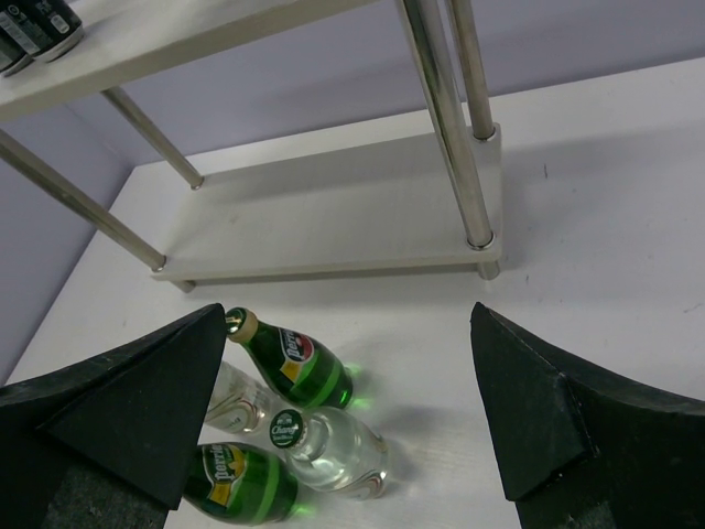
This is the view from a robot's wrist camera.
Q: remaining TCP advance to the green bottle seen at (297, 366)? Tell me briefly.
A: About 4 inches, forward only.
Q: How far do I shift left or right to line up with the green bottle seen at (297, 366)? Tell me briefly.
A: That's 2 inches to the left.
